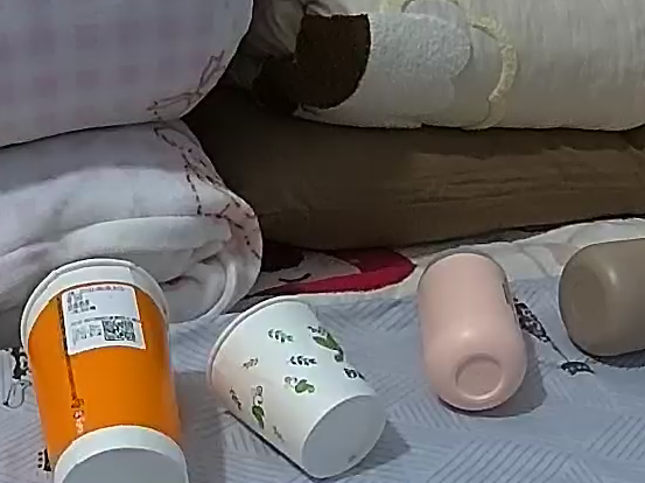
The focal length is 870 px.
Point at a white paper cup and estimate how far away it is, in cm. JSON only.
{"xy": [296, 389], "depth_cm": 43.1}
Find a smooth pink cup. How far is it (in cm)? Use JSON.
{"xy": [471, 336], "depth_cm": 48.1}
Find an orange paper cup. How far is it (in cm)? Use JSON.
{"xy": [110, 394], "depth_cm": 39.1}
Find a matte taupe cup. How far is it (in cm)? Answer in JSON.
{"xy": [640, 292], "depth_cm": 52.2}
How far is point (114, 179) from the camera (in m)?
0.542
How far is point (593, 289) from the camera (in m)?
0.538
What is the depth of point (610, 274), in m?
0.527
